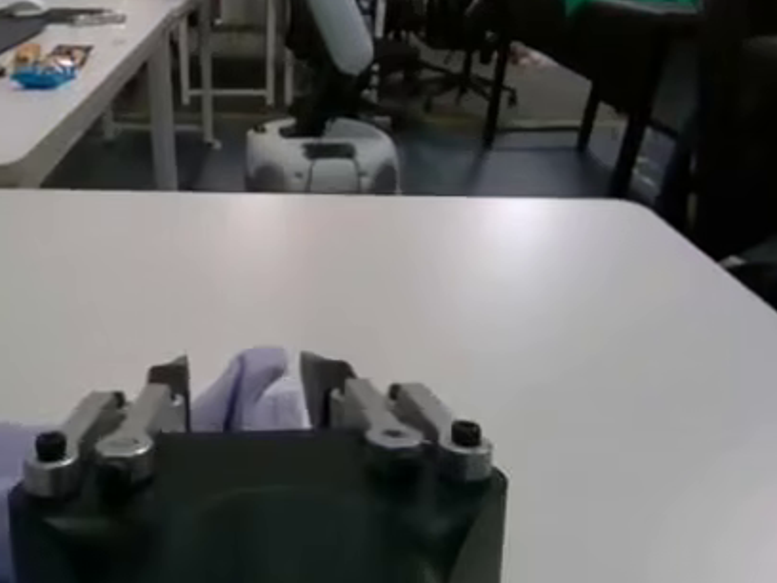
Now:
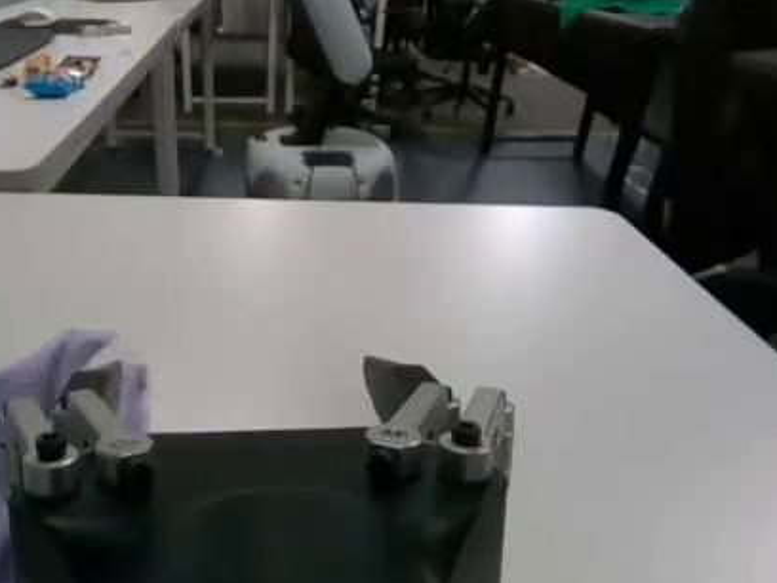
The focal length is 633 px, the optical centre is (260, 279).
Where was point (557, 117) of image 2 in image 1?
[560, 107]
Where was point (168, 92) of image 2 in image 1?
[165, 83]
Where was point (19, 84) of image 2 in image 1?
[7, 75]
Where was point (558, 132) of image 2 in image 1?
[562, 122]
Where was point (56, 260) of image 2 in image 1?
[37, 261]
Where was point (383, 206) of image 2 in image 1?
[387, 199]
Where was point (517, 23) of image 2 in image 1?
[520, 11]
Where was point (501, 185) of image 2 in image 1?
[505, 177]
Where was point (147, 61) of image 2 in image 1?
[142, 51]
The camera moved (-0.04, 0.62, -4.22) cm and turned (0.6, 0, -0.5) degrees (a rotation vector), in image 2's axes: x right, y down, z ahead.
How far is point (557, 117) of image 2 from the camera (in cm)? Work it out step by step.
In image 1: (560, 107)
Lens distortion: small
Corrected for the turn = (560, 107) rotated by (-0.6, 0, 0.5) degrees = (561, 117)
Parallax in x = 561 - 557 = 4 px, too small to triangulate
Depth by eye ≈ 359.6 cm
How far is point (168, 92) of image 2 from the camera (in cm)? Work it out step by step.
In image 1: (165, 83)
Lens distortion: small
Corrected for the turn = (165, 83) rotated by (-0.6, 0, 0.5) degrees = (167, 89)
Parallax in y = 89 - 92 = -3 px, too small to triangulate
Depth by eye ≈ 181.0 cm
